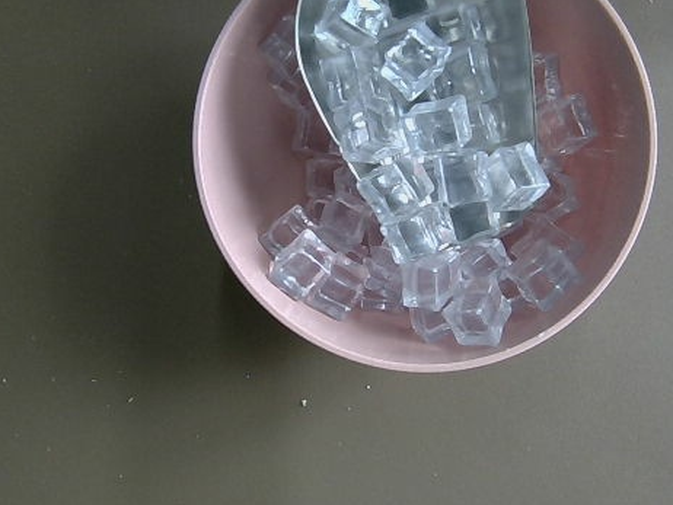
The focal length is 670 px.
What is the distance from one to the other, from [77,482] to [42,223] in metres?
0.148

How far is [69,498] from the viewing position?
0.381 meters

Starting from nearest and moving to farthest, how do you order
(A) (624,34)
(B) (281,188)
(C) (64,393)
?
(A) (624,34) < (B) (281,188) < (C) (64,393)

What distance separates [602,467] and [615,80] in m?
0.210

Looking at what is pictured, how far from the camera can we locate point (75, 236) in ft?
1.280

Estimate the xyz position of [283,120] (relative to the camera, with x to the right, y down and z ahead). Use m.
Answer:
(-0.028, -0.069, 0.357)

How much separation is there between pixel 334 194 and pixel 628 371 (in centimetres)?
19.3

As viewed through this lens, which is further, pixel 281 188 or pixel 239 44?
pixel 281 188

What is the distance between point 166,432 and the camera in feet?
1.248

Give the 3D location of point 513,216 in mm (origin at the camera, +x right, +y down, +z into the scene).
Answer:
(81, -17, 308)

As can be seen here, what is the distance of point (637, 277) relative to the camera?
374mm

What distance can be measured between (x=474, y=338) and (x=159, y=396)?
0.188 m

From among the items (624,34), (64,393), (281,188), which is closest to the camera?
(624,34)

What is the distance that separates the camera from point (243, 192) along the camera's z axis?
329mm

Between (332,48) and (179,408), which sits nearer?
(332,48)

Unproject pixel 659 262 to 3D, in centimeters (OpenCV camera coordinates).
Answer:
(18.2, 0.6, 37.4)

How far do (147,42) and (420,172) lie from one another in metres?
0.197

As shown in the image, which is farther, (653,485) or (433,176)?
(653,485)

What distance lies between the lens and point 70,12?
399mm

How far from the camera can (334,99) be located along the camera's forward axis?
29.6 centimetres

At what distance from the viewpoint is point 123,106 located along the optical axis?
0.394 metres

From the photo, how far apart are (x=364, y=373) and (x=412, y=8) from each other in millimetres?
193

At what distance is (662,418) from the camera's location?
1.208 feet
